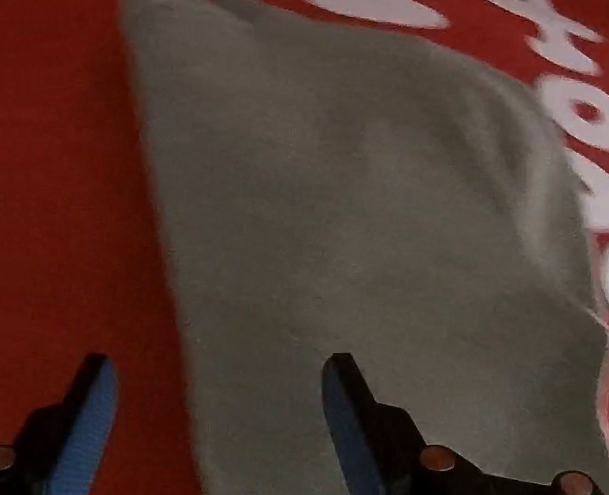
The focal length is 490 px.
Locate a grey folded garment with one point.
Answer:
(365,214)

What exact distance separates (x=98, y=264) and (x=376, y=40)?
17.3 centimetres

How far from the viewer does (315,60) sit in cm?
21.7

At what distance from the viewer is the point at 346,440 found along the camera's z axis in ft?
0.318

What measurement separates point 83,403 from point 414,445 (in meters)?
0.065

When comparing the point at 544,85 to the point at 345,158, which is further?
the point at 544,85

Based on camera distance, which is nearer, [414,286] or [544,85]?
[414,286]

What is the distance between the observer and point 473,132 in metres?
0.219

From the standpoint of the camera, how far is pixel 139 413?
0.196 meters

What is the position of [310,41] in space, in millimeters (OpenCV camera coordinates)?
(6, -99, 222)

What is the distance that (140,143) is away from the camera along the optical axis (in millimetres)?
223

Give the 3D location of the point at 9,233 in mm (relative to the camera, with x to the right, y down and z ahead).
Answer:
(-135, -6, 196)

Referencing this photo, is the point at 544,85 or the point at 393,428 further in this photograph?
the point at 544,85

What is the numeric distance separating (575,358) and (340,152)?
145 millimetres

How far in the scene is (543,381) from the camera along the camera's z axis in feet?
0.649

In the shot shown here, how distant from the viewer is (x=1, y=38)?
0.213 m

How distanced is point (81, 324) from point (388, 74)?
7.23 inches

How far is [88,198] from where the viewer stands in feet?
0.691
